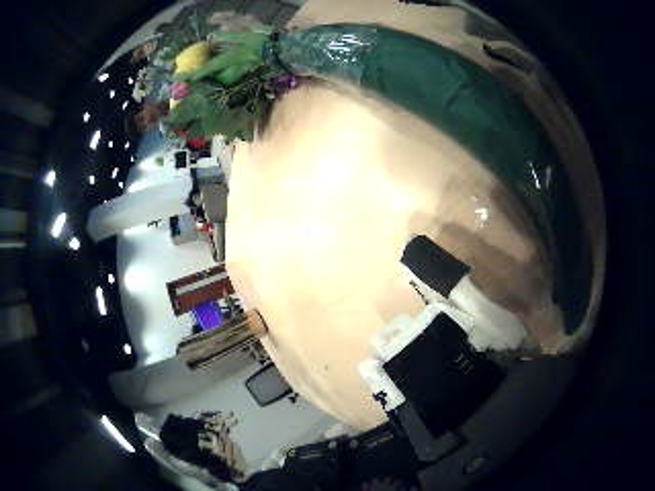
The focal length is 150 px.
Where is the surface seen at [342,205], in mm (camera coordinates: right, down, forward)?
(16, -30, 128)

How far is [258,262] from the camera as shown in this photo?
12.45 inches

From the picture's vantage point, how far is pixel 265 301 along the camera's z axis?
1.203 feet

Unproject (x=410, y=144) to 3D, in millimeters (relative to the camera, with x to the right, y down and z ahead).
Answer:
(54, -60, 78)

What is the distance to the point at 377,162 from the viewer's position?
0.097 metres

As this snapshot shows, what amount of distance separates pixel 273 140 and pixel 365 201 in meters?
0.158

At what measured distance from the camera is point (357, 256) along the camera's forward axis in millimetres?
130

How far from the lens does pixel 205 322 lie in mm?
1468

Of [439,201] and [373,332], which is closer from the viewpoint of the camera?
[439,201]

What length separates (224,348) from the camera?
1.118ft

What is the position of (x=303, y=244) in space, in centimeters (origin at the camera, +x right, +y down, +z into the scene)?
(-2.3, 0.3, 18.1)

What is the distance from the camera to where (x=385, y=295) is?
0.387 feet

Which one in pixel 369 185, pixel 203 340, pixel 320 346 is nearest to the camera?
pixel 369 185

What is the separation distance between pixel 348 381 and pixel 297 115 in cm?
37.4

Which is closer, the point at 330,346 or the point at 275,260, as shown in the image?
the point at 330,346

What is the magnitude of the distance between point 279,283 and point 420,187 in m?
0.251

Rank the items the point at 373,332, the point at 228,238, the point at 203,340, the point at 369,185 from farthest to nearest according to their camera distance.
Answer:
the point at 228,238
the point at 203,340
the point at 373,332
the point at 369,185

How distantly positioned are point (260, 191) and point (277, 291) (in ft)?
0.603

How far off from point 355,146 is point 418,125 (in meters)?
0.049

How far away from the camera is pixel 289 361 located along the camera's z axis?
1.303 feet

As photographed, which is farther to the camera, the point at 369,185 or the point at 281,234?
the point at 281,234

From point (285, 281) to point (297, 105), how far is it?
24.2cm

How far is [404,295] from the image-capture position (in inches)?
4.16
